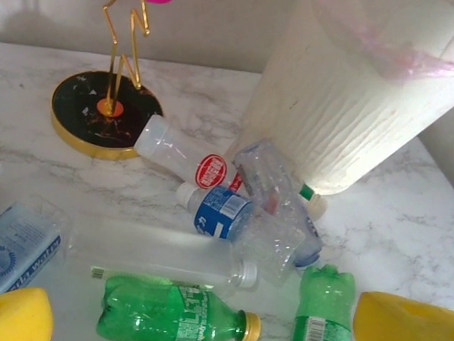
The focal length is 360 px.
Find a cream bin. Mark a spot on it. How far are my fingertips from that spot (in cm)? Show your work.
Where the fingertips would meet: at (202, 308), depth ~ 9.5 cm
Cream bin: at (355, 108), depth ~ 41.5 cm
Forward = object depth - fingertip depth = 41.5 - 9.5 = 32.0 cm
Right of the fingertips ~ 18.2 cm
Down from the fingertips ~ -13.4 cm
Total distance = sqrt(forward**2 + right**2 + down**2) = sqrt(32.0**2 + 18.2**2 + (-13.4)**2) = 39.2 cm
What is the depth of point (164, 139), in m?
0.438
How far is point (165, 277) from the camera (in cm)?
36.5
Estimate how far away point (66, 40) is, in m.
0.575
